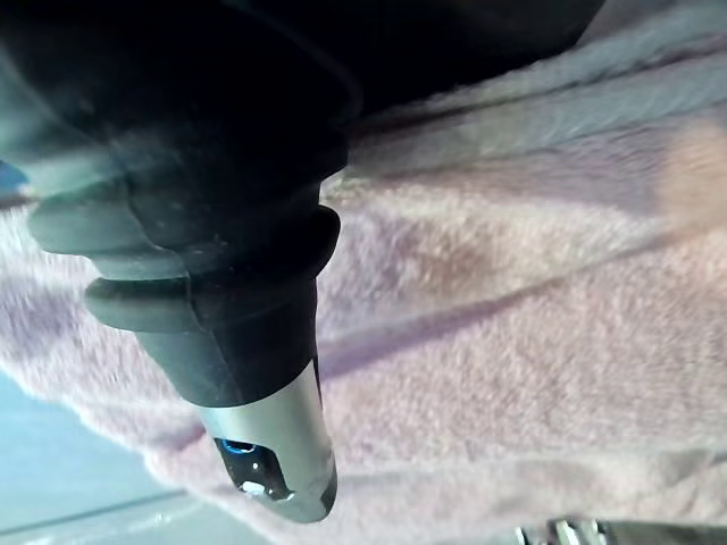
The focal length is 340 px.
depth of pixel (307, 444)
A: 7.4 centimetres
B: 4.5 centimetres
Answer: A
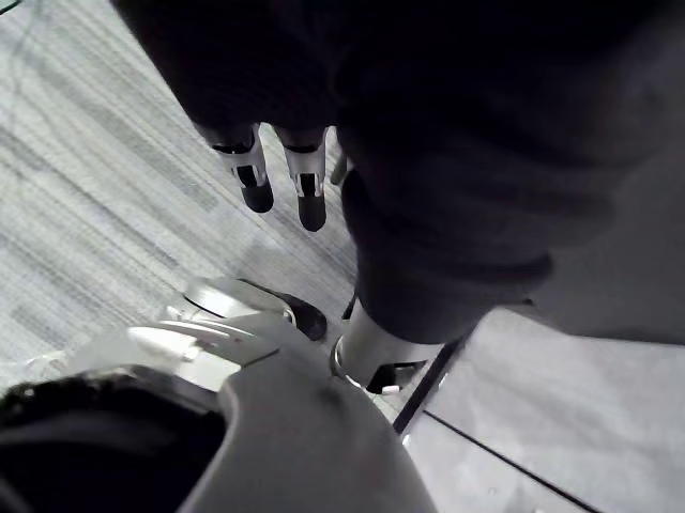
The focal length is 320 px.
depth of pixel (124, 227)
A: 98.7 centimetres
B: 181.1 centimetres
C: 53.8 centimetres
Answer: C
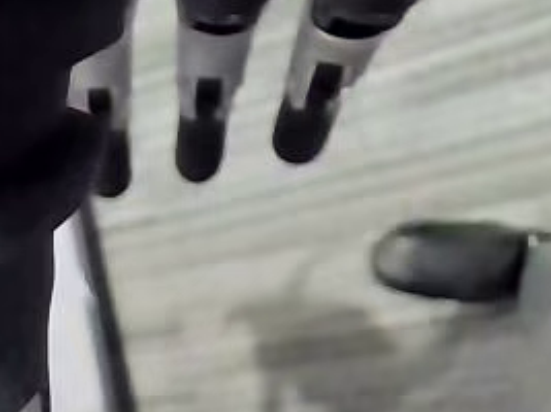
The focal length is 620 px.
depth of pixel (79, 400)
A: 110.4 centimetres
B: 52.7 centimetres
C: 485.3 centimetres
D: 231.5 centimetres
Answer: B
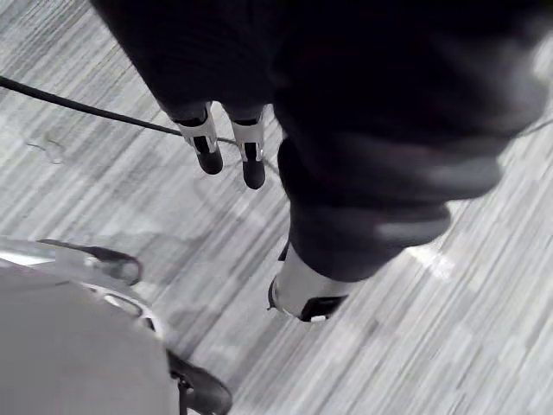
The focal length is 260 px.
depth of pixel (194, 358)
A: 58.1 centimetres
B: 102.7 centimetres
C: 18.6 centimetres
D: 32.8 centimetres
Answer: A
